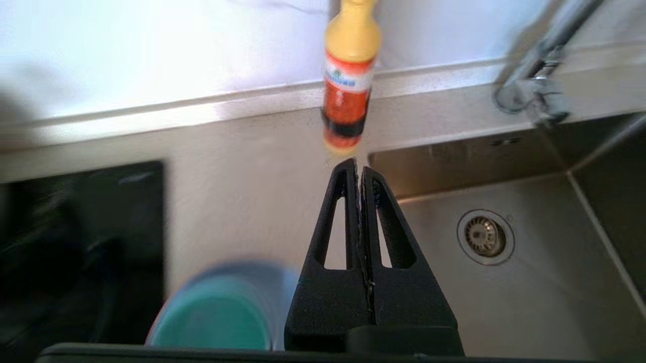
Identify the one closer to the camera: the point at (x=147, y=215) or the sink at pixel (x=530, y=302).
point at (x=147, y=215)

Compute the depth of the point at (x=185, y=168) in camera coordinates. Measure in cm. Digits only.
47.3

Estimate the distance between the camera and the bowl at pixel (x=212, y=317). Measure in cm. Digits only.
36.9

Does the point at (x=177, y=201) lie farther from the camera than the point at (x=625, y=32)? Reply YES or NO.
NO.

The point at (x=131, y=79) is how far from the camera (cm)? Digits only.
44.8

